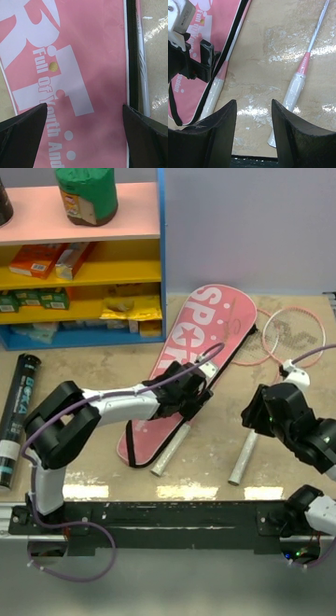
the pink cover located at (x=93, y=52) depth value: 5.7 inches
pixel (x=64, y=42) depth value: 6.1 inches
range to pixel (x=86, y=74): 6.0 inches
